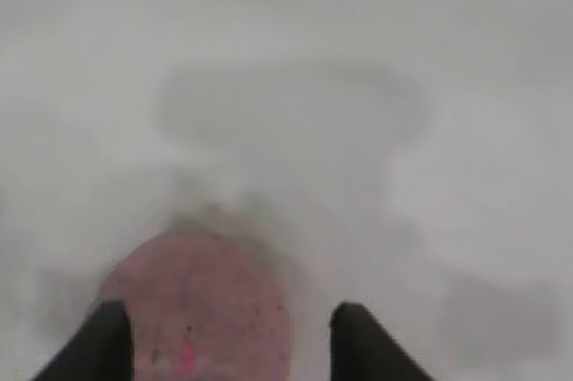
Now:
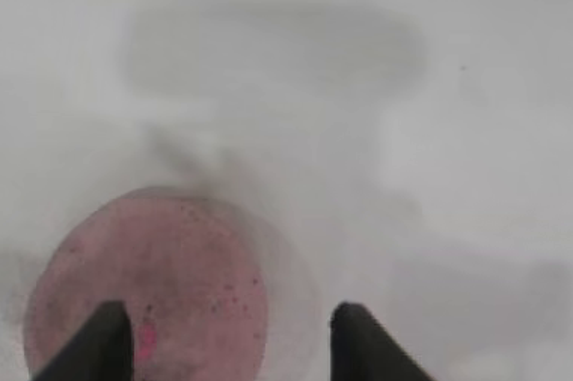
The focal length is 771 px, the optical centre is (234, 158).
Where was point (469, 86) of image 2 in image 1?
[467, 132]
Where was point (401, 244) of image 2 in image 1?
[410, 274]
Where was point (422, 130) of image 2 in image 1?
[426, 171]
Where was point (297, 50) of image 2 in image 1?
[313, 102]
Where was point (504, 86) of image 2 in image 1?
[497, 132]
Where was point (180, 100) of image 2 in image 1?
[210, 147]
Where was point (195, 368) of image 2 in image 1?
out of view
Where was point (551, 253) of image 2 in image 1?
[544, 281]
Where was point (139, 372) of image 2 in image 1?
out of view
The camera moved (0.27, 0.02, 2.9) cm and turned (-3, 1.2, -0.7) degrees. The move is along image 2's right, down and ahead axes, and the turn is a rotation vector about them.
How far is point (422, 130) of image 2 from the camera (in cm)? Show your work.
Same point in image 1: (426, 171)
Lens distortion: small
Without the rotation = (426, 171) rotated by (3, -1.2, 0.7) degrees = (409, 133)
Disparity in x = 409 - 422 = -13 px
Pixels from centre = 409 - 234 = 175 px
Depth = (focal length × move right - pixels from centre × move ahead) / disparity = (771 × 0.27 - 175 × 2.9) / (-13) = (208.17 - 507.5) / (-13) = -299.33 / (-13) = 23.0 cm
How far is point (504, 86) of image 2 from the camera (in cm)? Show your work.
Same point in image 1: (497, 132)
Lens distortion: small
Without the rotation = (497, 132) rotated by (3, -1.2, 0.7) degrees = (480, 95)
Disparity in x = 480 - 504 = -24 px
Pixels from centre = 480 - 234 = 246 px
Depth = (focal length × move right - pixels from centre × move ahead) / disparity = (771 × 0.27 - 246 × 2.9) / (-24) = (208.17 - 713.4) / (-24) = -505.23 / (-24) = 21.1 cm
